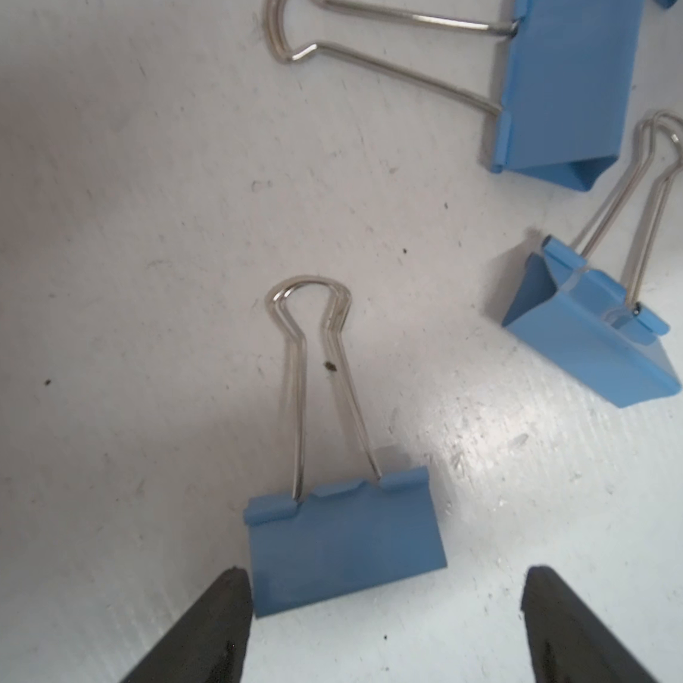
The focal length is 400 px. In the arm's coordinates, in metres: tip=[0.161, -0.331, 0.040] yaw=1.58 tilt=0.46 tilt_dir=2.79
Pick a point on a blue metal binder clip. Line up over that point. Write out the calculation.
Blue metal binder clip: pixel (570, 31)
Going straight down, the gripper lands at: (362, 551)
Gap right in the image ~ 0.057 m
Gap up in the image ~ 0.131 m
Image right, in the arm's axes = (cos(yaw), sin(yaw)) = (cos(1.58), sin(1.58)) = (-0.009, 1.000)
Image up, in the arm's axes = (-sin(yaw), cos(yaw)) = (-1.000, -0.009)
Move = gap right * image right + gap up * image up = 0.057 * (-0.009, 1.000) + 0.131 * (-1.000, -0.009) = (-0.132, 0.056) m
New position = tip + move = (0.161, -0.331) + (-0.132, 0.056) = (0.029, -0.275) m
Length of the move = sqrt((-0.132)**2 + 0.056**2) = 0.143 m
Lined up before moving (within 0.02 m)? 0.143 >= 0.02, so no
